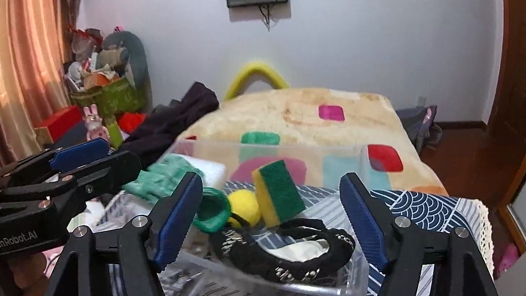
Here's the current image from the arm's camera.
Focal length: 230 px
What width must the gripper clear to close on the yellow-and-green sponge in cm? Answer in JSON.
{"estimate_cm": 4.5}

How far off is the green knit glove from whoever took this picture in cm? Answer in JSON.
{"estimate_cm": 20.2}

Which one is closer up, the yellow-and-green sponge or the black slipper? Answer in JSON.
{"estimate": "black slipper"}

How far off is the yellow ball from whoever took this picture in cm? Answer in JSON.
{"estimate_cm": 22.7}

